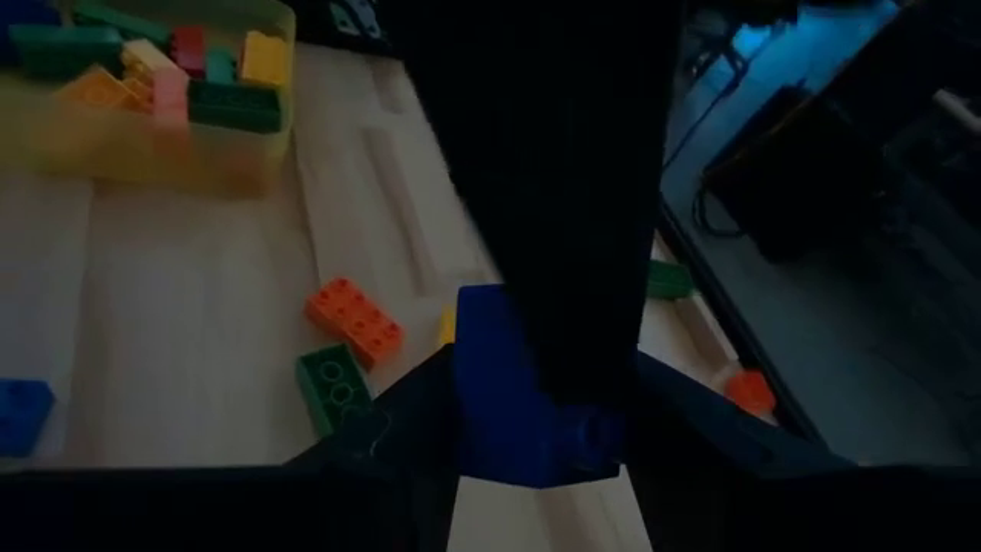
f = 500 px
Q: Need depth of the green brick @ 328,376 from the camera.
A: 31.0 centimeters
Q: Edge to edge, how wide is the small orange block @ 342,312?
A: 3.2 centimeters
Q: What size is the small orange block @ 342,312 along its longest edge?
A: 6.5 centimeters
Q: How far into the scene is the yellow brick @ 264,52, counting from the camera?
A: 41.9 centimeters
Q: how far between the small orange block @ 342,312 and the small blue brick @ 25,393
A: 16.1 centimeters
